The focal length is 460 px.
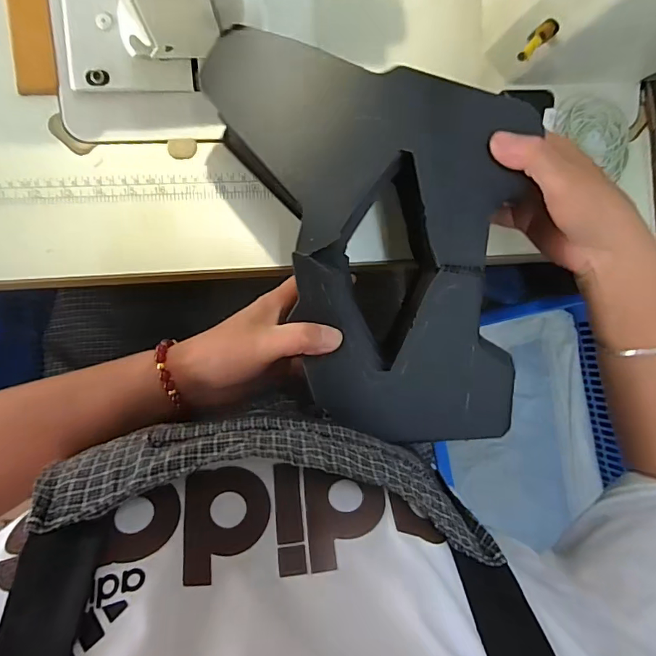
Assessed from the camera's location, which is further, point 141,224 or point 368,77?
point 141,224

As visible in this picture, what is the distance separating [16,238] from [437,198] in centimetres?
33.5

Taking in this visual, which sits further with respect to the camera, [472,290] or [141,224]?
[141,224]

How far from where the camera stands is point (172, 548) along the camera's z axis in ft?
0.715

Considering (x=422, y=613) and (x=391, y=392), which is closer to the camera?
(x=422, y=613)

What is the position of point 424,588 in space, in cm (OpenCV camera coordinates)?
(4.5, 12.3, 21.6)

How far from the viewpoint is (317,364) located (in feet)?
1.041

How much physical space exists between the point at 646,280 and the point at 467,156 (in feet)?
0.481

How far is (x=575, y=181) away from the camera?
0.958 feet

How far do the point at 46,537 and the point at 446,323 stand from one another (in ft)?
0.826

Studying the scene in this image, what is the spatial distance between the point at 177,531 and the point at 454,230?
243 millimetres

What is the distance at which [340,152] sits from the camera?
0.304 m

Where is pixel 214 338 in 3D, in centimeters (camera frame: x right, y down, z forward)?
(-8.0, 0.8, 32.2)

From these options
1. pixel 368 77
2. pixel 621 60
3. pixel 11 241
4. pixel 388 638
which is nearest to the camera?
pixel 388 638

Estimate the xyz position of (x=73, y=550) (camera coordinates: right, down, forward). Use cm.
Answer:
(-11.6, 10.1, 20.6)

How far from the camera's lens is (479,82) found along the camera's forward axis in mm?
417

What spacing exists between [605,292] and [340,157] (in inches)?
8.28

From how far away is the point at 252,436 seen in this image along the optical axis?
9.74 inches

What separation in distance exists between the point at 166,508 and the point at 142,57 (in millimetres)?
346

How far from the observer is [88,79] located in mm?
365

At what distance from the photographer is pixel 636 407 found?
34.2 cm

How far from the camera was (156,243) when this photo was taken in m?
0.384

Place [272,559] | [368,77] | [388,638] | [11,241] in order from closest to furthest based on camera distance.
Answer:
[388,638] < [272,559] < [368,77] < [11,241]
